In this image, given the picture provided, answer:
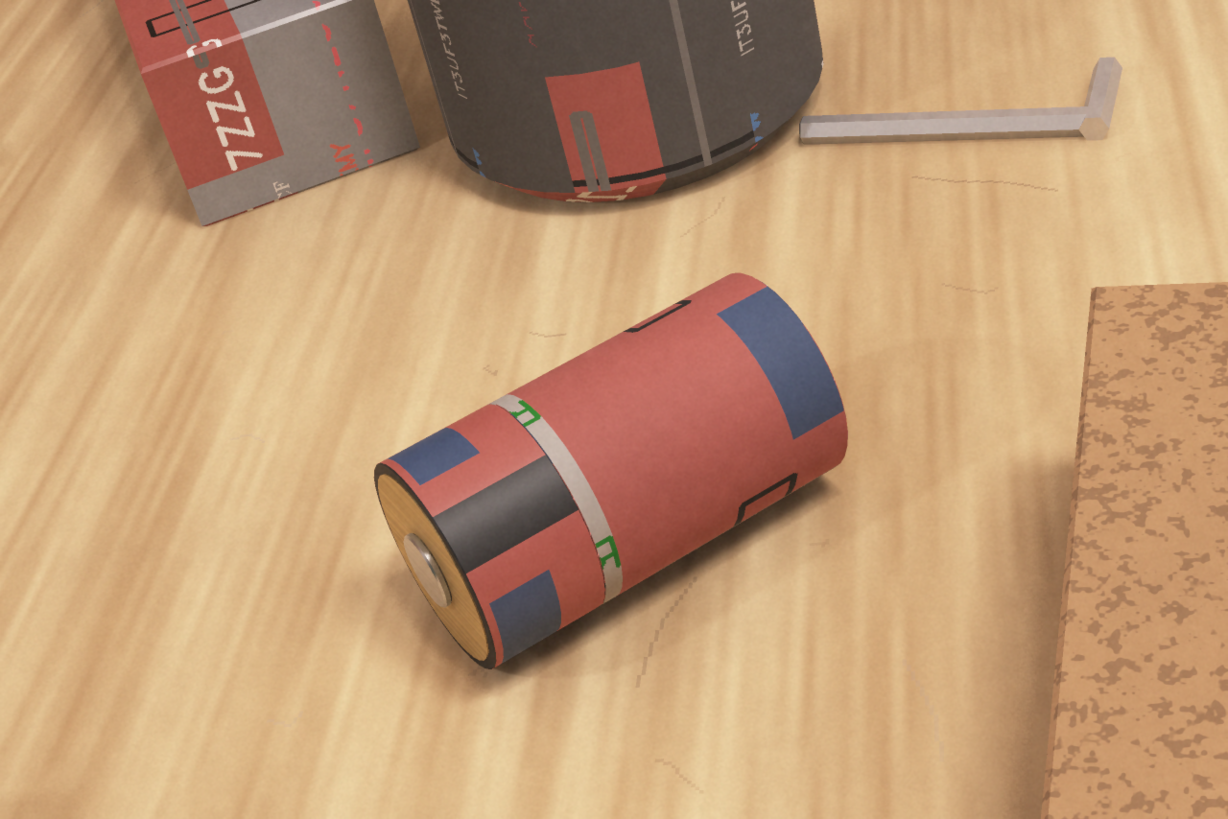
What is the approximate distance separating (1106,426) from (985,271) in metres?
0.10

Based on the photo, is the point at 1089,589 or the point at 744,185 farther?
the point at 744,185

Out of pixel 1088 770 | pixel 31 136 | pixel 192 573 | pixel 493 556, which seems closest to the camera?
pixel 1088 770

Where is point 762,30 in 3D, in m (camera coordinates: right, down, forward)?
(0.027, -0.070, 0.361)

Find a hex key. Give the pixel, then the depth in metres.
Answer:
[977, 121], 0.362 metres

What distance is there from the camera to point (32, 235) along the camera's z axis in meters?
0.42

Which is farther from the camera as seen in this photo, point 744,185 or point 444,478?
point 744,185

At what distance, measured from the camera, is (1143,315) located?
0.25 m

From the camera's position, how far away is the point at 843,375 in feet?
1.04

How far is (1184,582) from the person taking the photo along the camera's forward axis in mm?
213

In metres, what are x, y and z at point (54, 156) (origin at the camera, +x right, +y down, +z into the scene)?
(-0.127, -0.057, 0.445)

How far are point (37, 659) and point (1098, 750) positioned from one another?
0.17 meters

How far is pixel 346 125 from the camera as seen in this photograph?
1.314 ft

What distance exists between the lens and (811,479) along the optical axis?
0.29m

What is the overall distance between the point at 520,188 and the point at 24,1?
216 mm

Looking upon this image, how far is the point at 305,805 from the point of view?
0.27m

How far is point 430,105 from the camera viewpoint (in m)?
0.42

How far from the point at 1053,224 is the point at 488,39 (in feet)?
0.35
